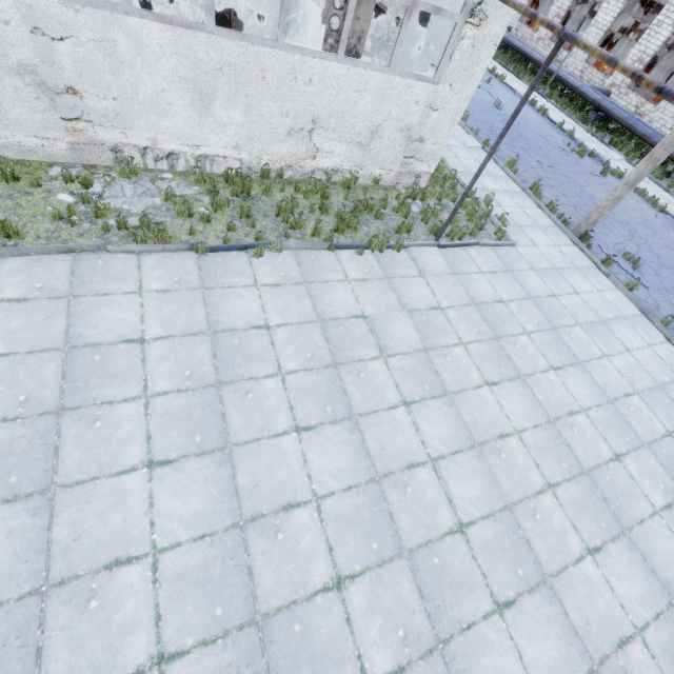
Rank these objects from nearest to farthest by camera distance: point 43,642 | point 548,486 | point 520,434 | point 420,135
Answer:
point 43,642 → point 548,486 → point 520,434 → point 420,135

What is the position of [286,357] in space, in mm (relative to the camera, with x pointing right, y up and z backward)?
(-871, -358, -5871)

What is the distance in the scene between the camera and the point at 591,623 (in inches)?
186

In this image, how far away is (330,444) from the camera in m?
5.18

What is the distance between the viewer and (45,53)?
18.9 ft

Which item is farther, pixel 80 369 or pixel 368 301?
pixel 368 301

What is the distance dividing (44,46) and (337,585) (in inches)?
375

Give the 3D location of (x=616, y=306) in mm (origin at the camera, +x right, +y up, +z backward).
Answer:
(8180, 878, -9859)

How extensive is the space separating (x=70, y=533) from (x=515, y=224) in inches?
511

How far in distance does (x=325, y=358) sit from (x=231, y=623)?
3771 mm

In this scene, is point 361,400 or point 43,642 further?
point 361,400

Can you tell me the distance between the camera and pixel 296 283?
6.94 metres

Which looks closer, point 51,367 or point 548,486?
point 51,367

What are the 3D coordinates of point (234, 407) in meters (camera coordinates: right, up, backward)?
(-1.56, -1.06, -5.12)

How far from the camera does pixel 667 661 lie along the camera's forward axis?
185 inches

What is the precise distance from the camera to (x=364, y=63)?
7.48 m

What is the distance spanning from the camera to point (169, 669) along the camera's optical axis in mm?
3404

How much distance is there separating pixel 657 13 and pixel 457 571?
58.0m

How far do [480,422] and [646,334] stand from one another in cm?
704

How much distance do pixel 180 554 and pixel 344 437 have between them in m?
2.57

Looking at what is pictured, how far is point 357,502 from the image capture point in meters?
4.80

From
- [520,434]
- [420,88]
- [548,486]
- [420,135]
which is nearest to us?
[548,486]

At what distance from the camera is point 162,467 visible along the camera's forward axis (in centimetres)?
441
